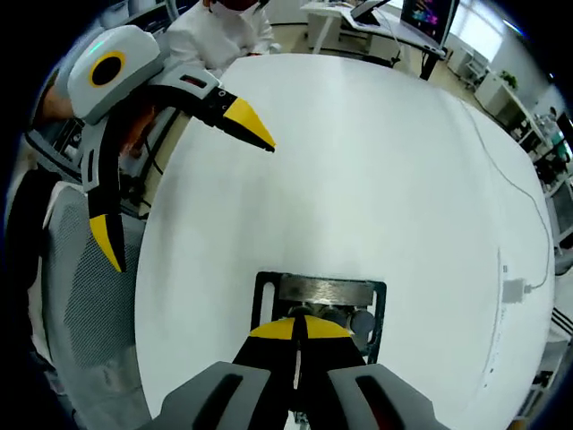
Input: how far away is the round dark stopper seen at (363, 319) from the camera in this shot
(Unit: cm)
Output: 11.7 cm
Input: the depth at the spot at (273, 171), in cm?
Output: 22.1 cm
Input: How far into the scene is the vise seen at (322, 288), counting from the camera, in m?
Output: 0.143 m
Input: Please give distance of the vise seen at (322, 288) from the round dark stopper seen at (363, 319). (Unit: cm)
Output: 4.1 cm
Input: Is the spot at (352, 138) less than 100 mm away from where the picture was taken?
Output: no
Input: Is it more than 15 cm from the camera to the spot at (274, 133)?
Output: yes
